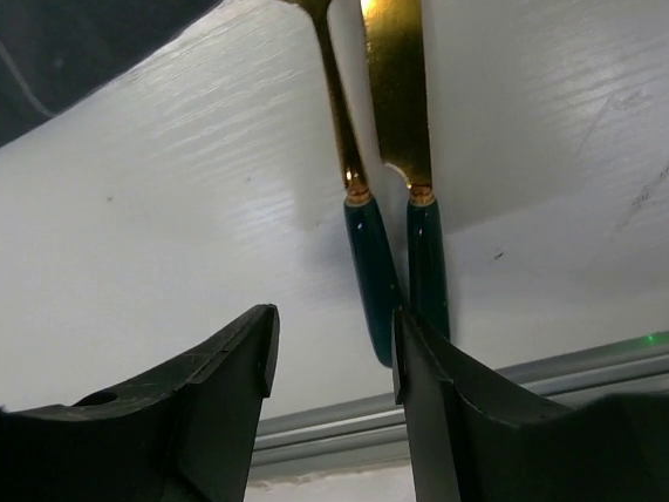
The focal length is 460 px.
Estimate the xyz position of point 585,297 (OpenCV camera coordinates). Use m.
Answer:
(0.094, 0.017, 0.168)

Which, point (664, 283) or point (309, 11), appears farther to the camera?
point (664, 283)

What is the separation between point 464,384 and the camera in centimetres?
8.4

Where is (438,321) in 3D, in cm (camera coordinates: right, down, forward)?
(3.9, 2.7, 17.2)

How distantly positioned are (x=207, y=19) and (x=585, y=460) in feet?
0.44

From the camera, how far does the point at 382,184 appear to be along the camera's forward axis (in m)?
0.15

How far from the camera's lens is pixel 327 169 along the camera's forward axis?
0.492ft

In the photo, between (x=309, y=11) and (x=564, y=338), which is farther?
(x=564, y=338)

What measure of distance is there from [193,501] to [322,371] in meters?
0.13

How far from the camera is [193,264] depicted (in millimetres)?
182

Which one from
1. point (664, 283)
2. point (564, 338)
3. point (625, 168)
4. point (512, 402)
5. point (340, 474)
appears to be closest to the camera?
point (512, 402)

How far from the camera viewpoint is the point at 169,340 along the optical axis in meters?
0.21

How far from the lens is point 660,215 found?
144 millimetres

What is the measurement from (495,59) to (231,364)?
0.342 feet

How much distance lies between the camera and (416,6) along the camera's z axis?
0.12 metres

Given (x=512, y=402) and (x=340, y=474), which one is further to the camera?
(x=340, y=474)

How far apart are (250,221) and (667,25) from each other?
13.5 cm

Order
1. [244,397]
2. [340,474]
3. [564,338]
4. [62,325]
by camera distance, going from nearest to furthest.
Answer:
[244,397], [564,338], [62,325], [340,474]

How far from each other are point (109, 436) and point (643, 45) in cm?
14.5

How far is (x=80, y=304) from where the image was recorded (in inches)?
8.02

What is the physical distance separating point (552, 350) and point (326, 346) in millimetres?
95

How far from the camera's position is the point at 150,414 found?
6.5 centimetres

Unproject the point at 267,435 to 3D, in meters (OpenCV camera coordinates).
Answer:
(-0.036, 0.101, 0.251)
